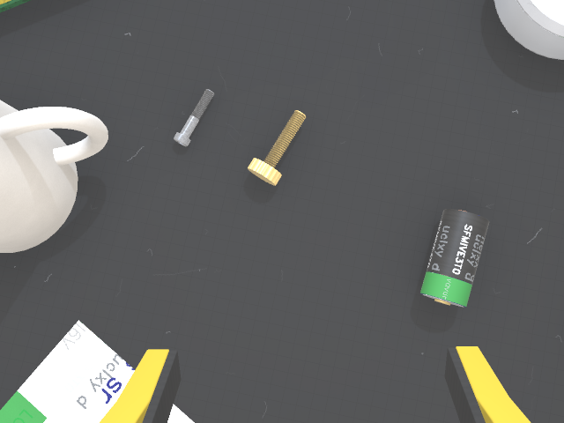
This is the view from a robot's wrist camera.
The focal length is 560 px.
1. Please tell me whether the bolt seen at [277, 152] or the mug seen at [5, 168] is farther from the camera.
bolt
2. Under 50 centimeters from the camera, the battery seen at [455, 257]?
Yes.
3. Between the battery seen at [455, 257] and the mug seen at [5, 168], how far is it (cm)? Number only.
22.7
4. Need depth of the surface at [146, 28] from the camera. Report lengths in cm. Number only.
35.1
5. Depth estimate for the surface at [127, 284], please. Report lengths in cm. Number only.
33.1
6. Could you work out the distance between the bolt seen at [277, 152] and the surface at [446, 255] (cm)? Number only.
11.2
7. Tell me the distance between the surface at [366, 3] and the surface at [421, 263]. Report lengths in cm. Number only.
16.4
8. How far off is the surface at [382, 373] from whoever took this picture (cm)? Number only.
31.6
